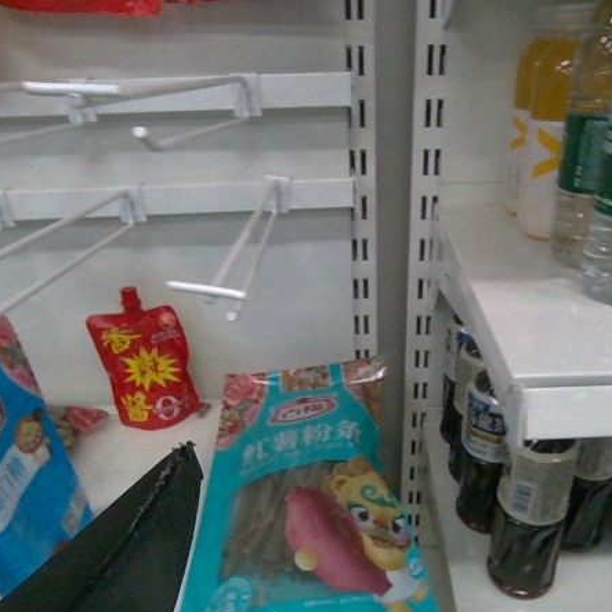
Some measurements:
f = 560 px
Q1. Which direction, right or left, would a robot push the red pouch to get it to the teal snack bag seen at (322, 540)?
A1. Right

Q2. So the gripper opens to 20 centimeters. Is the red pouch too wide for it? True or false?
A2. False

Q3. To reach the teal snack bag seen at (322, 540), which vertical direction in the picture must the red pouch travel?
A3. Down

